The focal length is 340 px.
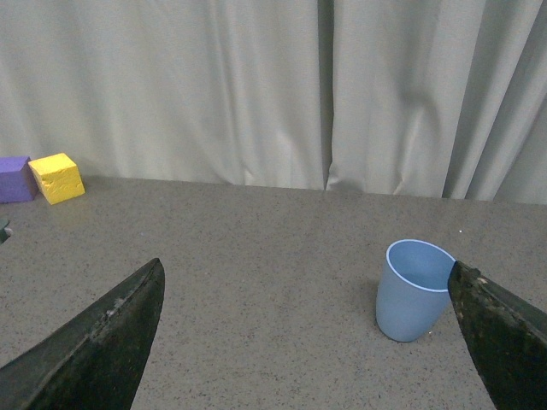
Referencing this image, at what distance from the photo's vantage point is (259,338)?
39.3cm

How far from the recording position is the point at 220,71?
1.856 feet

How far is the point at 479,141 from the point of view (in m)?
0.609

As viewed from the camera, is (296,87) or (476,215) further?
(476,215)

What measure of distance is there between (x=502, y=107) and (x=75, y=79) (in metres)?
0.743

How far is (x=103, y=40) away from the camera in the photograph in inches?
21.27

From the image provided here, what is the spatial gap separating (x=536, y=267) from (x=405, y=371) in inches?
12.58

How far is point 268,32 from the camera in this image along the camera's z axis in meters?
0.533

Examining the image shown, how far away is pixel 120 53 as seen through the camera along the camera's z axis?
552 millimetres

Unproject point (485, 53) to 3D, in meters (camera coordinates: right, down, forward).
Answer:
(0.343, -0.253, 0.545)

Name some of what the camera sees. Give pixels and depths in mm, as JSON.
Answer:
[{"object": "purple block", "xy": [15, 178], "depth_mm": 575}, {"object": "yellow block", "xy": [57, 178], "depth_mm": 587}]

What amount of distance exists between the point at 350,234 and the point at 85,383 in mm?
537

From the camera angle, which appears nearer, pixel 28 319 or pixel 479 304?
pixel 479 304

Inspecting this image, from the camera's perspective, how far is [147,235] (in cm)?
54.4

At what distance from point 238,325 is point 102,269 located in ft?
0.706

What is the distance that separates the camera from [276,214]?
615mm

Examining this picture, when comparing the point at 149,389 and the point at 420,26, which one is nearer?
the point at 149,389

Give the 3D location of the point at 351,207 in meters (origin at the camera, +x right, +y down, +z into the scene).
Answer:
(0.149, -0.005, 0.648)
